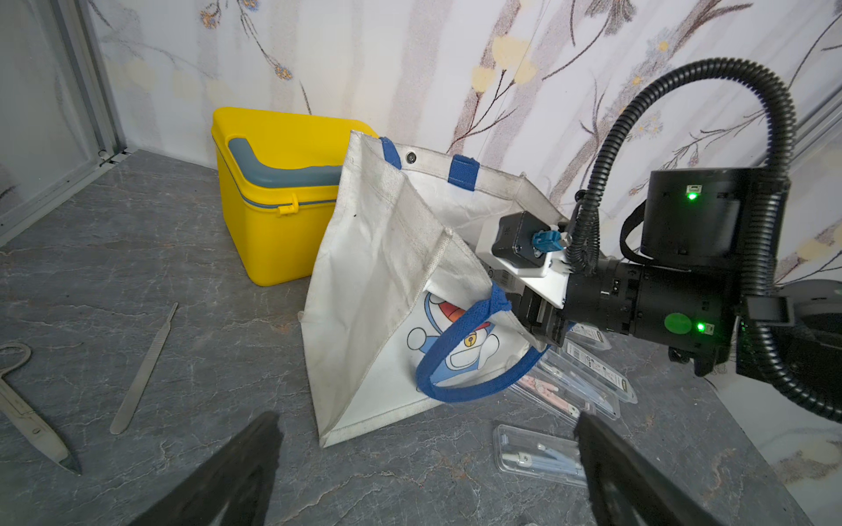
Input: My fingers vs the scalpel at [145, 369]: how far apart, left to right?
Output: Left 10.2 in.
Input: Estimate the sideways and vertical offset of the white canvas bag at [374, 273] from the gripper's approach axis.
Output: Left 1.8 in; down 1.3 in.
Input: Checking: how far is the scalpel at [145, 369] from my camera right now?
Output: 10.6 in.
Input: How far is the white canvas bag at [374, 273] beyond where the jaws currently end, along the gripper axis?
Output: 6.0 in.
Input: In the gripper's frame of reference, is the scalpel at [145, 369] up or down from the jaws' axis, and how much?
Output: Down 4.6 in.
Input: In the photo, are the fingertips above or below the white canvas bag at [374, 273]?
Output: Below.
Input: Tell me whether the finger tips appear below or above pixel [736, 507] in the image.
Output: Above.
